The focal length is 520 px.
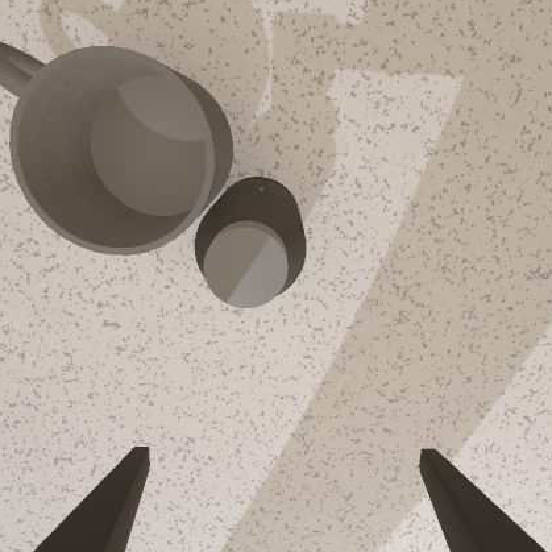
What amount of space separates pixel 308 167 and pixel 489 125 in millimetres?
96

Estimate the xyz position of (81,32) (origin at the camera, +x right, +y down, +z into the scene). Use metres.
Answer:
(-0.096, -0.120, 0.256)

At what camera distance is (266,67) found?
25.9 cm

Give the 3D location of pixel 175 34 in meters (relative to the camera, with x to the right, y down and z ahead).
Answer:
(-0.049, -0.119, 0.256)

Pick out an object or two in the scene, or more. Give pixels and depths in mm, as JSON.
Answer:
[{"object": "bottle", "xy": [252, 243], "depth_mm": 181}, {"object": "mug", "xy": [111, 144], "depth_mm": 267}]

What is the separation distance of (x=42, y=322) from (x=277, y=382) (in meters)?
0.140

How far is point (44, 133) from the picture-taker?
21.3 cm

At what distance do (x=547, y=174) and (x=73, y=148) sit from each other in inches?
9.52

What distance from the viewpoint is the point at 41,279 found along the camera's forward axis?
0.291m

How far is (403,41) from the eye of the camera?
0.255 metres

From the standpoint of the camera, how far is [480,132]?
26.7 cm

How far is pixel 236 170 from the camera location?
27.4cm

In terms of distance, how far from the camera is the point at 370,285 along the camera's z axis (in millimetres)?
291

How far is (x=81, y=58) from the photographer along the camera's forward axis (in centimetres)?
18.6
